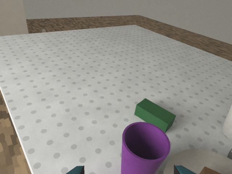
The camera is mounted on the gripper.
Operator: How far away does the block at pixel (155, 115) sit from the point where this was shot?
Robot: 38.2 cm
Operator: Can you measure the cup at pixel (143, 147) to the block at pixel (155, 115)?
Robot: 11.4 cm
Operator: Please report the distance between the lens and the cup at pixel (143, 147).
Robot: 28.4 cm
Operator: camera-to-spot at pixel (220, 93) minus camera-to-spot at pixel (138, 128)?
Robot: 28.9 cm
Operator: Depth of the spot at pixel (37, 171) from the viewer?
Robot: 28.0 cm
